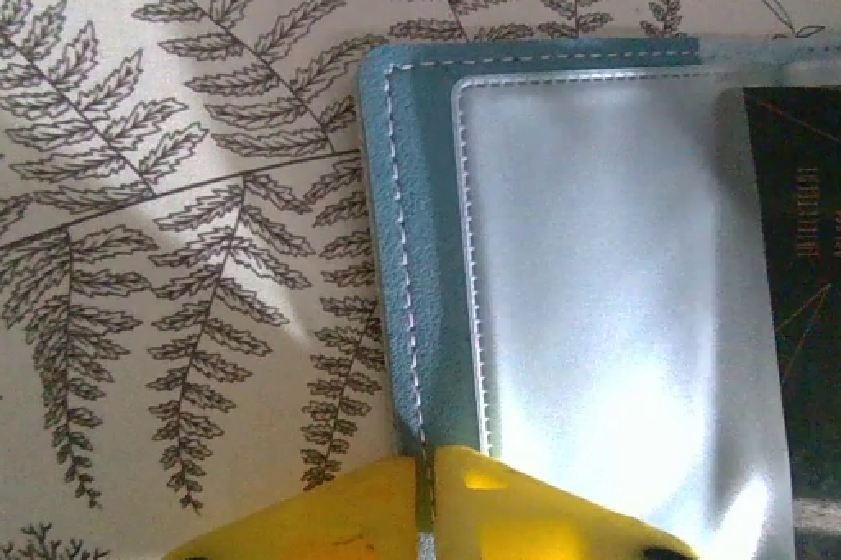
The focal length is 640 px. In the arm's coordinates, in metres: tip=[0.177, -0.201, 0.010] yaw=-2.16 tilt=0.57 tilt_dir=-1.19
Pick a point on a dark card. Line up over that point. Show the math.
Dark card: pixel (835, 331)
Spot straight below the gripper: (426, 483)
Error right in the picture ~ 0.070 m
Error up in the picture ~ 0.019 m
Picture right, in the arm's axes = (cos(yaw), sin(yaw)) = (cos(-2.16), sin(-2.16)) = (-0.556, -0.831)
Picture up, in the arm's axes = (-sin(yaw), cos(yaw)) = (0.831, -0.556)
Move = error right * picture right + error up * picture up = 0.070 * (-0.556, -0.831) + 0.019 * (0.831, -0.556) = (-0.023, -0.069) m
Goal = tip + move = (0.177, -0.201) + (-0.023, -0.069) = (0.154, -0.270) m
Distance to move = sqrt((-0.023)**2 + (-0.069)**2) = 0.073 m
Already lined up (within 0.02 m)? 0.073 >= 0.02, so no
